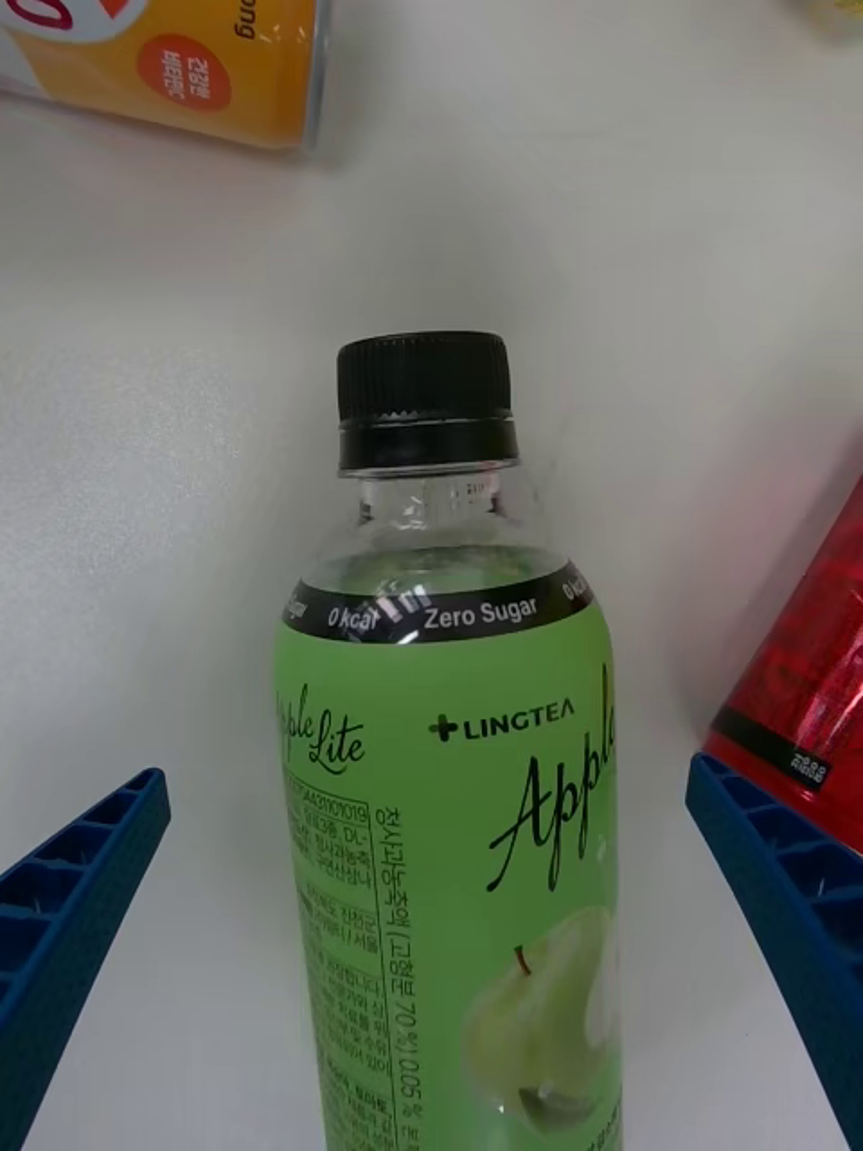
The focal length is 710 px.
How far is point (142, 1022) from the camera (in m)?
0.170
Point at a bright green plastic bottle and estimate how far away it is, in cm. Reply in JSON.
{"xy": [450, 792], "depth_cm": 10.6}
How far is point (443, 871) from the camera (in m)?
0.108
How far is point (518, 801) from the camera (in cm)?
10.8
